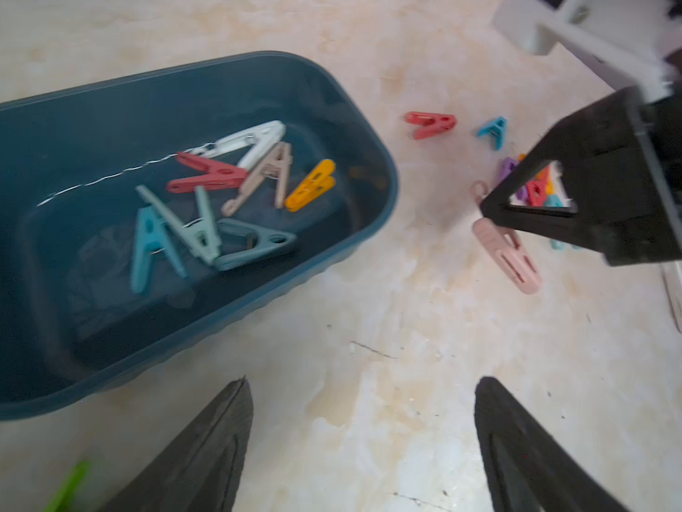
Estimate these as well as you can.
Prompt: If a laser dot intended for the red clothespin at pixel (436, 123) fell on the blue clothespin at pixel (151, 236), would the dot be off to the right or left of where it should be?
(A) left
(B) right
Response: (A) left

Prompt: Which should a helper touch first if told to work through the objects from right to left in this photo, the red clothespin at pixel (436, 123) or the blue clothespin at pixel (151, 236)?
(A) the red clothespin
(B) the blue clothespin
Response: (A) the red clothespin

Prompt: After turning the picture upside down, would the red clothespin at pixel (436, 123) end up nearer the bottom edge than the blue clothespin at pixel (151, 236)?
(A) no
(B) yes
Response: (B) yes

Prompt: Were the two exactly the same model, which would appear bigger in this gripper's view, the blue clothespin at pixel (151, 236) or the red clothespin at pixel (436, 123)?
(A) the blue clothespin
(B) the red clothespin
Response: (A) the blue clothespin

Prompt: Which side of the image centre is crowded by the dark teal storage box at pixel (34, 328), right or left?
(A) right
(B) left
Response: (B) left

